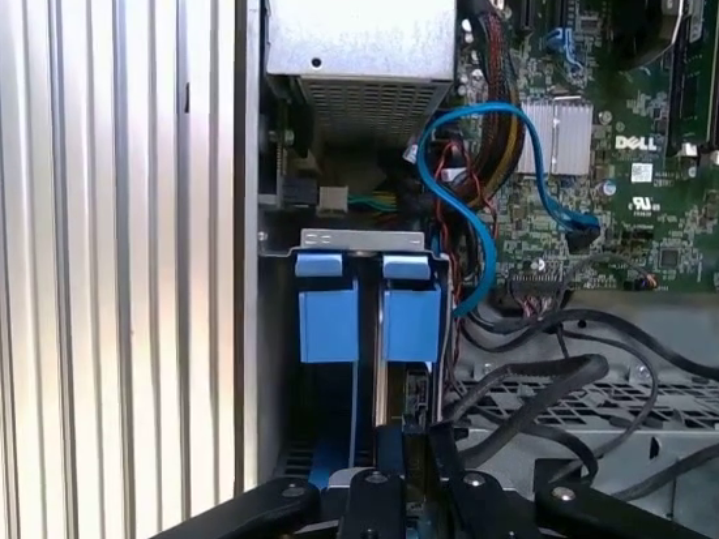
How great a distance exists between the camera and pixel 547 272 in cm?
32.5

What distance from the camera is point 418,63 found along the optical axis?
0.173 metres

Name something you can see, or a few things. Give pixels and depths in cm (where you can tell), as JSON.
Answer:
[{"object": "motherboard", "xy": [658, 163], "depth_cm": 32.2}, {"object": "disk", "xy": [410, 324], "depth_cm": 18.8}, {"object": "blue cable", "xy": [474, 106]}]

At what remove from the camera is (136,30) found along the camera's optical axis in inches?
12.79

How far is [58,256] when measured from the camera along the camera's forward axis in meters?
0.331

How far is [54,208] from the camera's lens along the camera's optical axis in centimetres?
32.9

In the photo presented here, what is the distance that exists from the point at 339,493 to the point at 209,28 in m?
0.308

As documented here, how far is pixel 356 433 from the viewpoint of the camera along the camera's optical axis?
22.8 cm

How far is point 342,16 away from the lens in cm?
17.2

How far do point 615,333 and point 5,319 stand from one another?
1.311ft

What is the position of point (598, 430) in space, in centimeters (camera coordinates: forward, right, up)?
(25.4, 12.0, -8.1)

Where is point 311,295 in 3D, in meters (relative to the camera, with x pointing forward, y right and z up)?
(0.187, -0.017, -0.009)

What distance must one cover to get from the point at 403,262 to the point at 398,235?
0.011 m

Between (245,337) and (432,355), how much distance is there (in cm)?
6.7

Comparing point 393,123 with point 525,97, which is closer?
point 393,123

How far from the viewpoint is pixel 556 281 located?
1.062 ft

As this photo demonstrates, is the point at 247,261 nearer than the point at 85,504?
Yes
